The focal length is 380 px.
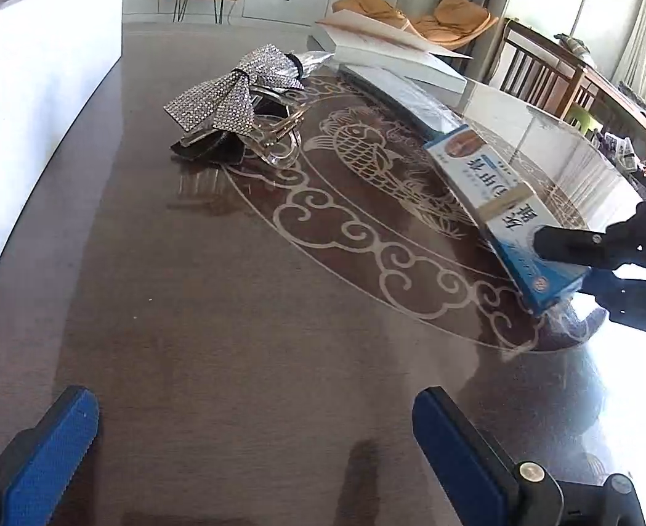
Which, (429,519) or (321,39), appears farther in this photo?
(321,39)

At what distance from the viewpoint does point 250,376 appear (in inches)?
4.90

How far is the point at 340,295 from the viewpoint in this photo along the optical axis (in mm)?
162

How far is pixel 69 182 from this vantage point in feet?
0.535

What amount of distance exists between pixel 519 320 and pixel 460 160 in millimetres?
115

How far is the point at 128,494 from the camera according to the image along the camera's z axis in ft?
0.277

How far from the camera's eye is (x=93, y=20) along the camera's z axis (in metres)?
0.192

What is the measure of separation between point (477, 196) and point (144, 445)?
22.3 cm

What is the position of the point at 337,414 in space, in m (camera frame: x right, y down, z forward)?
(0.006, 0.052, 0.124)

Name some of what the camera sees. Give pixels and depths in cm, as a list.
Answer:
- white box (391,52): 44.6 cm
- dark table (231,317): 13.9 cm

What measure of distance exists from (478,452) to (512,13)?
2730 millimetres

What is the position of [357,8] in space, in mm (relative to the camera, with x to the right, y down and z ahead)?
(276, -1499, 1879)

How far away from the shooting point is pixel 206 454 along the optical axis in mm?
101

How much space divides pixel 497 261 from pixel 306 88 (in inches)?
8.83

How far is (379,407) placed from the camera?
0.131m

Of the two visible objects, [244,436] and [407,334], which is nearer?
[244,436]

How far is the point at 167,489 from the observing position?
9.0cm

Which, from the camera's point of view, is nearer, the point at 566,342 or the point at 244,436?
the point at 244,436
